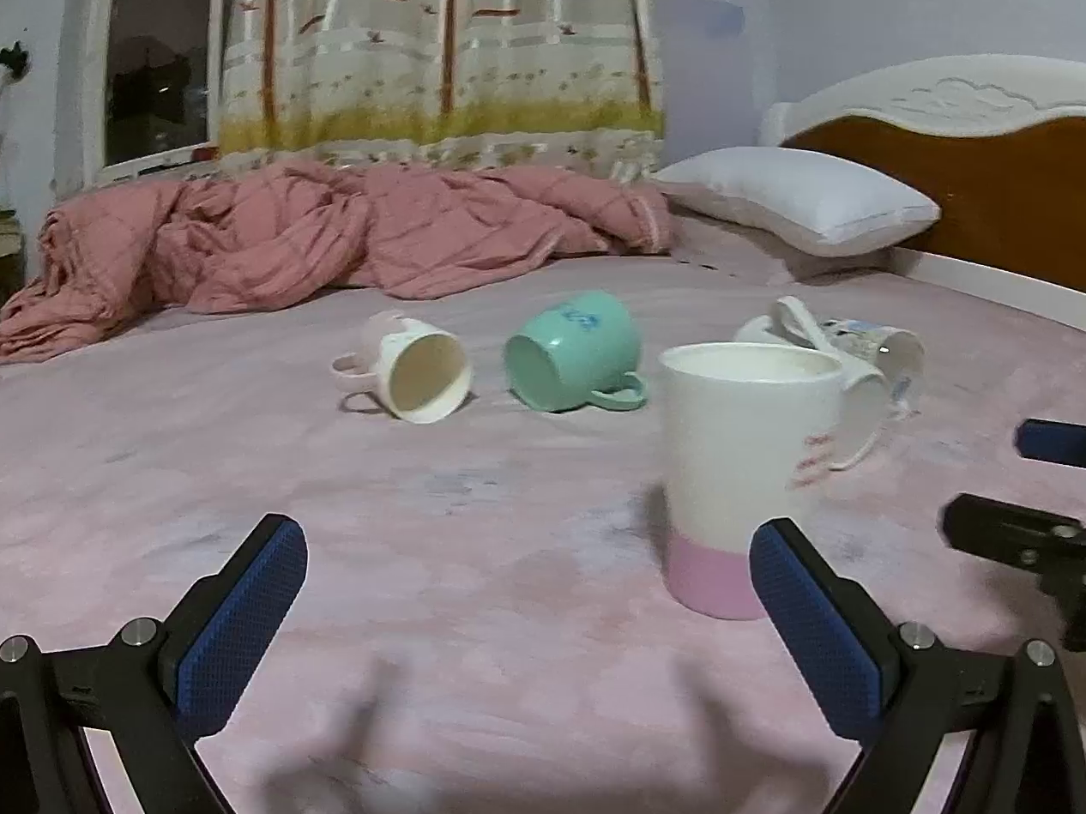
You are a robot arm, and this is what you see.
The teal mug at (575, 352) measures twelve centimetres across.
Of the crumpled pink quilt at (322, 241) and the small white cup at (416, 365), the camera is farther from the crumpled pink quilt.
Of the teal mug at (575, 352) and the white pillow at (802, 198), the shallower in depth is the teal mug.
